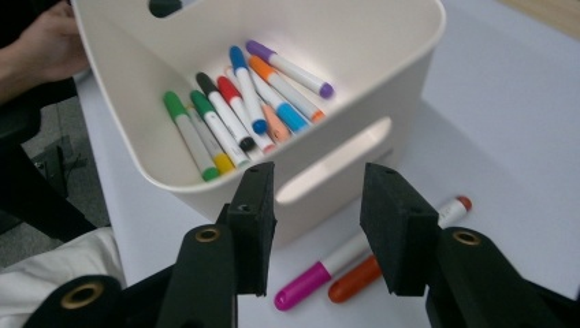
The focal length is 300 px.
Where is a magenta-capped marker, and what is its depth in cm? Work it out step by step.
Pixel: (308, 282)
Endpoints: (275, 306), (326, 269)
Apparent size = sqrt((326 - 275)^2 + (306 - 269)^2) = 63 px
Real size: about 4.8 cm
Distance from the camera = focal length * real size / apparent size = 300 * 4.8 / 63 = 22.9 cm
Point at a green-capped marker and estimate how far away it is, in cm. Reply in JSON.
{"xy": [201, 159], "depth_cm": 28.7}
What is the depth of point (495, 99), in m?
0.293
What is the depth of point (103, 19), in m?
0.263
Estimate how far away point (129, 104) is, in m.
0.201
